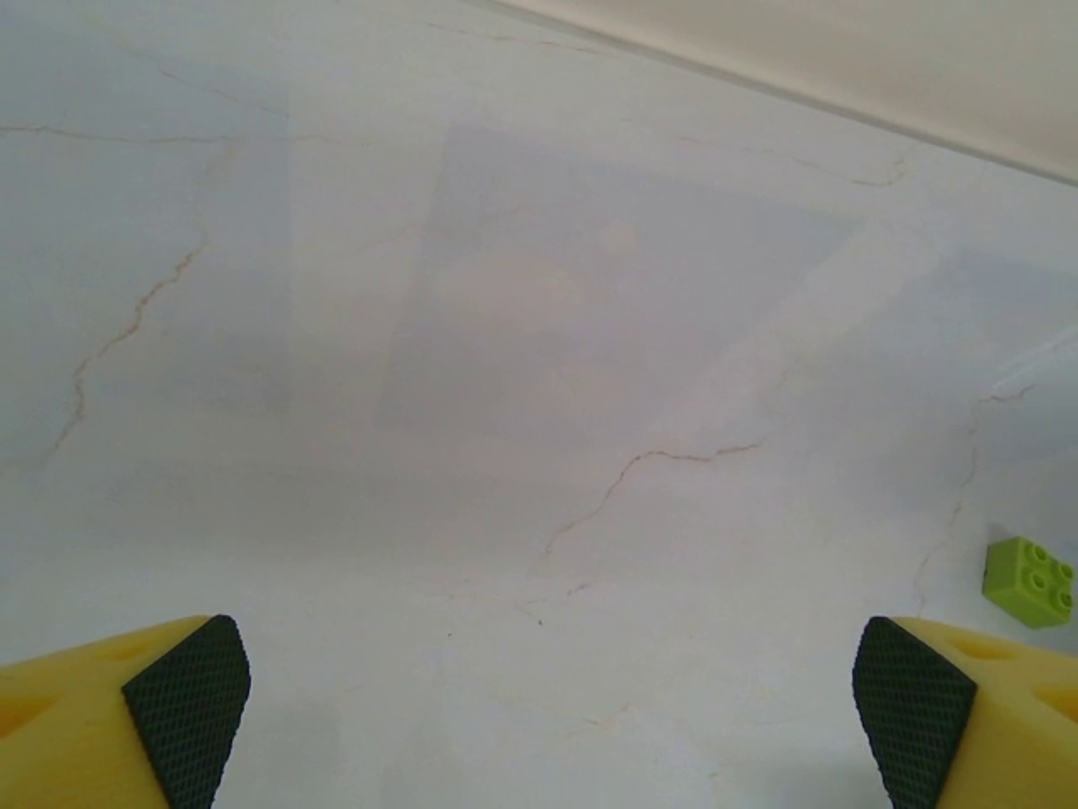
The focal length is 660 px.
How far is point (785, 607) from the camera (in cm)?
29.0
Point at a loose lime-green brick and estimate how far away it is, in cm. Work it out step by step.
Position in the image: (1031, 580)
Opposite edges: (1008, 615), (1048, 552)
Apparent span = √((1048 - 1008)² + (615 - 552)²) = 75 px
Physical span ≈ 3.6 cm
Depth = focal length × physical span / apparent span = 660 × 3.6 / 75 = 31.7 cm
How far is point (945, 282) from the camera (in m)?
0.44
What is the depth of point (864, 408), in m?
0.36
